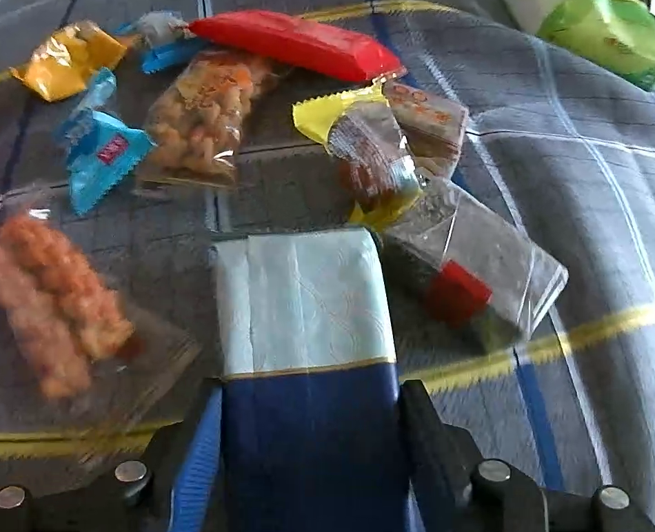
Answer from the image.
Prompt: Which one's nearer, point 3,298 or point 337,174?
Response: point 3,298

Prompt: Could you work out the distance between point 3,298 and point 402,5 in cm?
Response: 26.6

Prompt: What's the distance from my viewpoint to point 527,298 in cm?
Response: 14.0

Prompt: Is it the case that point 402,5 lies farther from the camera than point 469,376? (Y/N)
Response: Y

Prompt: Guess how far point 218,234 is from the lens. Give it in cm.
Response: 15.8

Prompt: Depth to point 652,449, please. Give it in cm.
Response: 13.6

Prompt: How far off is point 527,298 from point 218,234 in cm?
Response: 11.7

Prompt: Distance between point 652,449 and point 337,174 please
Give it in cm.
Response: 18.9

